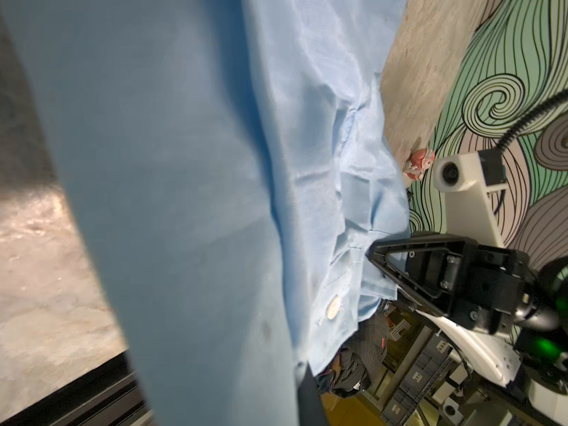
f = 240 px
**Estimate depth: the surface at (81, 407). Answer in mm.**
Approximately 151mm

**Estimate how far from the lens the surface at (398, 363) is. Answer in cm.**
Approximately 235.5cm

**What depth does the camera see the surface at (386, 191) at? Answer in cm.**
Approximately 19.4cm

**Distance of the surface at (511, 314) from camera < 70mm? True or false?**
False

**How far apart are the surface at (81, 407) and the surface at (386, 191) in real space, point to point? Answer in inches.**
Approximately 10.1in

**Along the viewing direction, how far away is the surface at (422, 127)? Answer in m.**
Approximately 0.475m

